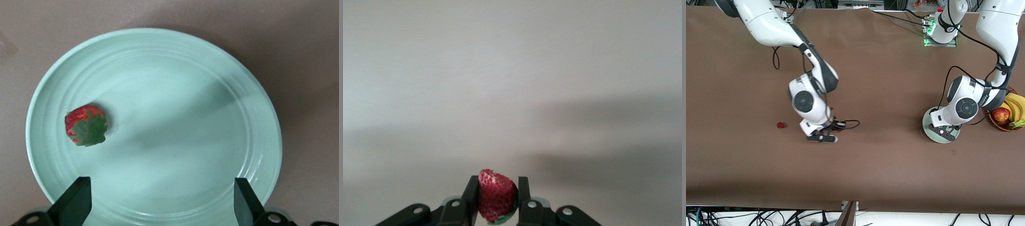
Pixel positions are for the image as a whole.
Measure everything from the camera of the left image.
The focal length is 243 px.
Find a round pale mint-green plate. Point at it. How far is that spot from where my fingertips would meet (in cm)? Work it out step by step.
Where the fingertips would meet: at (163, 183), depth ≈ 16.4 cm
Round pale mint-green plate: at (251, 120), depth ≈ 18.5 cm
Ahead = object depth - fingertip depth = 18.5 - 16.4 = 2.1 cm
Right of the fingertips ≈ 6.6 cm
Down from the fingertips ≈ -4.0 cm
Distance = sqrt(ahead^2 + right^2 + down^2) = sqrt(2.1^2 + 6.6^2 + (-4.0)^2) = 8.0 cm
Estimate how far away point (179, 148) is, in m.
0.207
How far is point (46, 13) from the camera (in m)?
0.183
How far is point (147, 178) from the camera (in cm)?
21.7
